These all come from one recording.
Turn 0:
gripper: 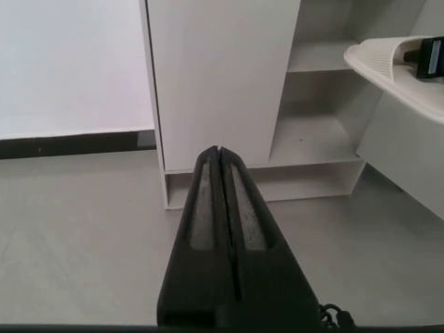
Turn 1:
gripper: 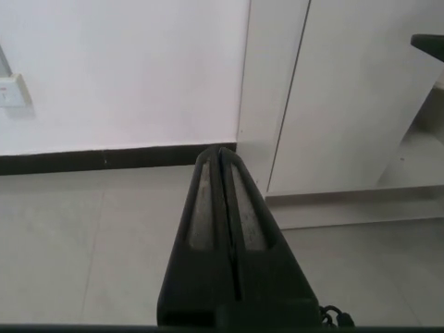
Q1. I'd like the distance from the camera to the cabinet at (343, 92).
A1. 43.8 cm

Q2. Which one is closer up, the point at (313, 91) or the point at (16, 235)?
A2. The point at (313, 91)

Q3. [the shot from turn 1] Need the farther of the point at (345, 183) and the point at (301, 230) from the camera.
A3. The point at (301, 230)

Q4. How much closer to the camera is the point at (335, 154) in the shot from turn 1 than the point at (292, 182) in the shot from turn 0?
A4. 22.3 cm

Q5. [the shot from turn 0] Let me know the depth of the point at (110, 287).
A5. 53.8 cm

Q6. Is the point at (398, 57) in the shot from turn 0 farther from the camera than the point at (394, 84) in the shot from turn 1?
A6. No

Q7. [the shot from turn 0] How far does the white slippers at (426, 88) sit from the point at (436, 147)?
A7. 23.4 cm

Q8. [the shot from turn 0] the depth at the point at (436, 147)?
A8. 49.8 cm

